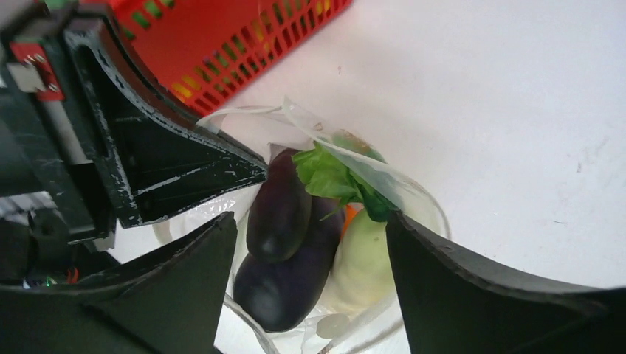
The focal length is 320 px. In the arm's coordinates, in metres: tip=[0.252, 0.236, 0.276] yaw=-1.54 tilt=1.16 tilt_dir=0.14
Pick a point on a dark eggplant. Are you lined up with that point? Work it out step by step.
Dark eggplant: pixel (284, 244)
Where the gripper would land if lowered vertically: (363, 248)
Error right in the picture ≈ -0.033 m
Error up in the picture ≈ -0.008 m
Picture right, in the arm's axes = (cos(yaw), sin(yaw)) = (cos(-1.54), sin(-1.54)) = (0.031, -1.000)
Picture up, in the arm's axes = (-sin(yaw), cos(yaw)) = (1.000, 0.031)
Move = error right × picture right + error up × picture up = -0.033 × (0.031, -1.000) + (-0.008) × (1.000, 0.031) = (-0.009, 0.033) m
Target = tip + move = (0.252, 0.236) + (-0.009, 0.033) = (0.243, 0.269) m
Length of the move = √((-0.009)² + 0.033²) = 0.034 m
Lined up (within 0.02 m)? 0.034 ≥ 0.02, so no
